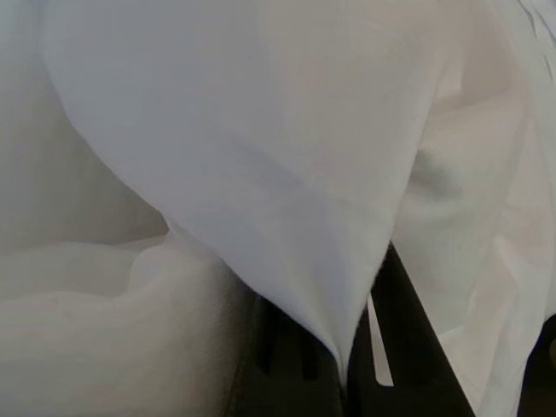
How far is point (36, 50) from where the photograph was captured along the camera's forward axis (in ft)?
1.15

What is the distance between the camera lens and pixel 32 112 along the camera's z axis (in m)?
0.34

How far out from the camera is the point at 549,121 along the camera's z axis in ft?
2.19

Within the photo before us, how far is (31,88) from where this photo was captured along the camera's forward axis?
34.4 cm

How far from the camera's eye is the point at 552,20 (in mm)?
708

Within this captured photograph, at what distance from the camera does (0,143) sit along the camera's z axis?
1.069 ft

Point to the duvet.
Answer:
(257,110)
